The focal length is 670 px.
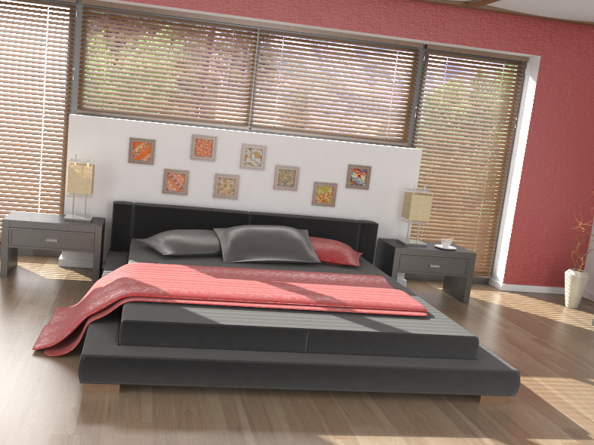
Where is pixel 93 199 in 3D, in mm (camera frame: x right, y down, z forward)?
(-1612, -183, 5223)

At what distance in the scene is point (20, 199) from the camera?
5.38 metres

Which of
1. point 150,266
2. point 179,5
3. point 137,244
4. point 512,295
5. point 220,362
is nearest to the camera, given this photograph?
point 220,362

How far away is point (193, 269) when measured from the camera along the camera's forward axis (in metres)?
4.18

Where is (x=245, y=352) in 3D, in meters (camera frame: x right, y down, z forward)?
(-0.25, 0.63, 3.24)

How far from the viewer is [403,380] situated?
332 centimetres

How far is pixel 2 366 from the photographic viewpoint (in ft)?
10.4

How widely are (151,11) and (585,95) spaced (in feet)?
12.6

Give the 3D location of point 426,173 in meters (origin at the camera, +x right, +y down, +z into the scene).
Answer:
(1.16, -0.44, 6.11)

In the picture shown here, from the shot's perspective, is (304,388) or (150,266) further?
(150,266)

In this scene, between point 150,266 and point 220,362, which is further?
point 150,266

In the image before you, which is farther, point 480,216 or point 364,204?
point 480,216

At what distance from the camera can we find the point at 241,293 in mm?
3658

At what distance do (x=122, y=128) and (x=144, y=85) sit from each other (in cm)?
51

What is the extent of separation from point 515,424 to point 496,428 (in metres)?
0.13

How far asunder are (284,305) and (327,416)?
29.6 inches

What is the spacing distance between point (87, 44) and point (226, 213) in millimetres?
1753

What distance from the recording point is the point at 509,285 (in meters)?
6.24

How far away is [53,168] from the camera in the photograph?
5.39 m

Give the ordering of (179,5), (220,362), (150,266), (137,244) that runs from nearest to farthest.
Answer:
(220,362) → (150,266) → (137,244) → (179,5)

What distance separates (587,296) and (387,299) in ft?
10.5

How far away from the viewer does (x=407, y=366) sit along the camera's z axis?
10.9 feet

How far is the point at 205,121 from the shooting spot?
558 cm
